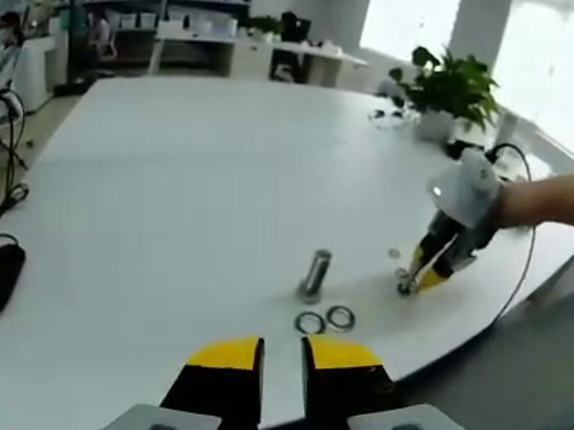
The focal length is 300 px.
- Please tell me the depth of the point at (341, 337) as seen from the camera.
[1] 158 mm
[2] 314 mm
- [2] 314 mm
- From the camera, how far is the point at (299, 216)?
[1] 272 mm
[2] 478 mm
[3] 155 mm
[4] 88 mm
- [2] 478 mm
- Quick one: depth of the point at (496, 395)?
[1] 120 mm
[2] 1273 mm
[3] 263 mm
[4] 579 mm
- [3] 263 mm
- what is the distance from camera to the point at (326, 147) minus the distance to the point at (491, 342)
[1] 191 mm
[2] 389 mm
- [2] 389 mm
- Could you estimate how far the point at (253, 289) is from the camera?
[1] 714 mm
[2] 1468 mm
[3] 347 mm
[4] 3020 mm
- [3] 347 mm
- Give the depth of the point at (142, 219) relative to the camera.
[1] 180 mm
[2] 268 mm
[3] 398 mm
[4] 591 mm
- [3] 398 mm
